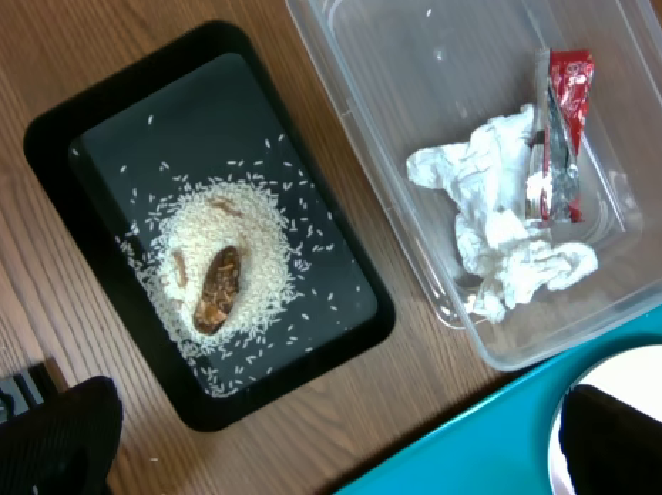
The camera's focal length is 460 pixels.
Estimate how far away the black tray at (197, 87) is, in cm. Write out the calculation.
Physical span ≈ 28.1 cm
Edge pixels: (122, 72), (298, 386)
Span in the image = sqrt((298 - 122)^2 + (386 - 72)^2) = 360 px
Depth = focal length * physical span / span in the image = 460 * 28.1 / 360 = 35.9 cm
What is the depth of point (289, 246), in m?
0.381
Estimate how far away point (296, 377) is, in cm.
38.5
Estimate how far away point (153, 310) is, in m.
0.378
